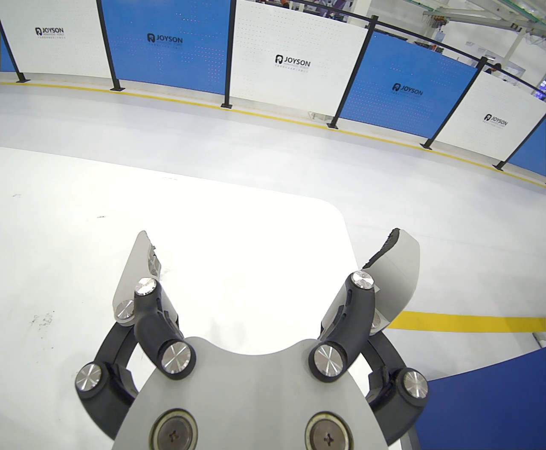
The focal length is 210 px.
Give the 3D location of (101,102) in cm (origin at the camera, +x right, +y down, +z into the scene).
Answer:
(-162.6, -129.6, 206.7)

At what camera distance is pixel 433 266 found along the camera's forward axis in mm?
1257

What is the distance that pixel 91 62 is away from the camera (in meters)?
2.134

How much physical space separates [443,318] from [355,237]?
25.55 inches

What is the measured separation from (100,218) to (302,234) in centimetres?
34.2

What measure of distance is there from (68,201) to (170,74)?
256.0 centimetres

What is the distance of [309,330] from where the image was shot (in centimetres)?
26.2

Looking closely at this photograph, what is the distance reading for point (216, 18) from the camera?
183.9cm

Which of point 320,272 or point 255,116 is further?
point 255,116

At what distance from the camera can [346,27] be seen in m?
1.810

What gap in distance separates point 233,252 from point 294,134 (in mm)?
2120

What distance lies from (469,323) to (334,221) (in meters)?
1.385

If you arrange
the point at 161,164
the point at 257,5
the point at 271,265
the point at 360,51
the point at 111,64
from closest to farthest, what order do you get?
the point at 271,265 → the point at 161,164 → the point at 257,5 → the point at 360,51 → the point at 111,64

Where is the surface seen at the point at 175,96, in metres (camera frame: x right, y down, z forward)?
(-0.964, -1.527, 2.357)

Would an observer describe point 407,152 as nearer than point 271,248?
No

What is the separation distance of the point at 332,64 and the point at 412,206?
1.679 meters

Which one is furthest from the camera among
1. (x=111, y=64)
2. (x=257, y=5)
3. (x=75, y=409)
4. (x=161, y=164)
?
(x=111, y=64)

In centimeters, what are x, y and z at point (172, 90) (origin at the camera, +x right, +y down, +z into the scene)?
(-98.1, -157.3, 232.1)

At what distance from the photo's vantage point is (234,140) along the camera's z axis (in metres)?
1.880

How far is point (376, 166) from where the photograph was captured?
6.392 feet

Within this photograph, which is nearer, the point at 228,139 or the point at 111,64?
the point at 228,139

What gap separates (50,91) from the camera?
6.892 feet

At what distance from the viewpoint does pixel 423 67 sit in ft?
6.378
